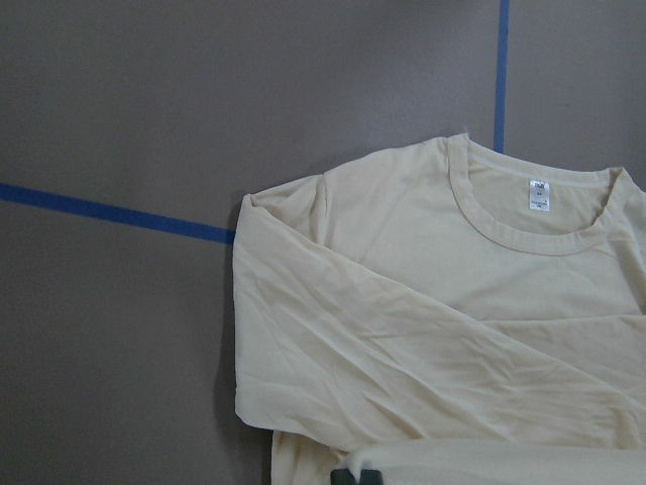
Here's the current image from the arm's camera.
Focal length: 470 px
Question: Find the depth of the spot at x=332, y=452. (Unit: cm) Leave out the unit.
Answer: 31.7

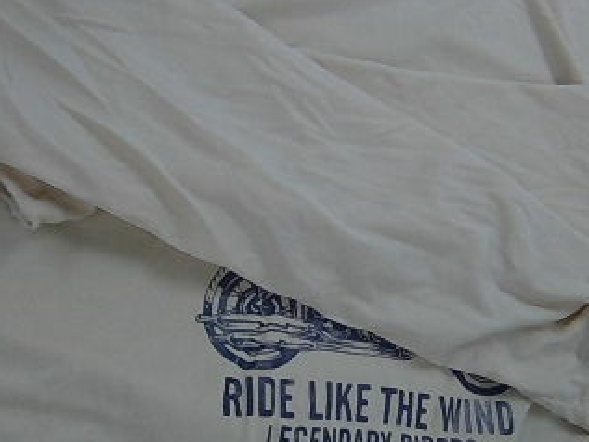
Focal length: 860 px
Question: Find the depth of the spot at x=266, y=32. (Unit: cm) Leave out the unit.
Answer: 41.1

